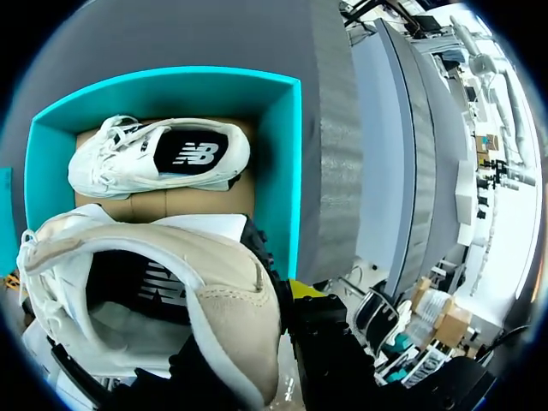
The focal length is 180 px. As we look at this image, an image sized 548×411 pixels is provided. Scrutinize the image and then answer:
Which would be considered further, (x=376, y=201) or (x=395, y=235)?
(x=376, y=201)

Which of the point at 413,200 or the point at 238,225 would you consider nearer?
the point at 238,225

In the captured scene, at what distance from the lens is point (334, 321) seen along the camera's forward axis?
0.07 metres

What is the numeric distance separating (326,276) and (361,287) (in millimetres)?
1506

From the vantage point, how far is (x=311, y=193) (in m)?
0.33

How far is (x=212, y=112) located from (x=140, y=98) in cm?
11.3

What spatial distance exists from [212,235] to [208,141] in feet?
0.53

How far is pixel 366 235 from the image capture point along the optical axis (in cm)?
72.8

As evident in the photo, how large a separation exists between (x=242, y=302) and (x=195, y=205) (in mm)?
228

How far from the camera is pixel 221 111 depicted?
0.23m

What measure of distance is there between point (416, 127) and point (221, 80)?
68.3 cm

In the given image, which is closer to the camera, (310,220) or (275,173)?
(275,173)

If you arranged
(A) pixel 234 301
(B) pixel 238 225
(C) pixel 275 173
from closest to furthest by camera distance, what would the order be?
(A) pixel 234 301 < (B) pixel 238 225 < (C) pixel 275 173

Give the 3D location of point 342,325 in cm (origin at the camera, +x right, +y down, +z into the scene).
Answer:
(3.3, 5.4, 6.7)

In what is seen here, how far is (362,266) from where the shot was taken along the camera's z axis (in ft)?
4.93

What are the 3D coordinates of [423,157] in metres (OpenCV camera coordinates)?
(0.568, -0.199, 0.485)

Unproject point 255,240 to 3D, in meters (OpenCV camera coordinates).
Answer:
(-0.012, 0.021, 0.122)

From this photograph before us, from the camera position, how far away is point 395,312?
0.61 meters

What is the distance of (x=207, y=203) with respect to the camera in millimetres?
267

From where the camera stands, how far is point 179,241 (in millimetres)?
76

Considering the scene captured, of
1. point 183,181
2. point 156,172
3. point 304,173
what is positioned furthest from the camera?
point 304,173

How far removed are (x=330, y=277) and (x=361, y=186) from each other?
22.5 centimetres

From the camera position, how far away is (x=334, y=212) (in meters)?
0.36
